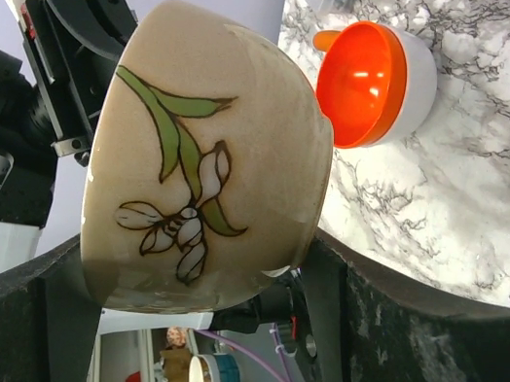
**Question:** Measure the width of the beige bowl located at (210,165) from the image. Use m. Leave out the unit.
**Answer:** 0.067

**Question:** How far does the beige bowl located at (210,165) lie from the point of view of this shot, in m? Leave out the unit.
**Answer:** 0.098

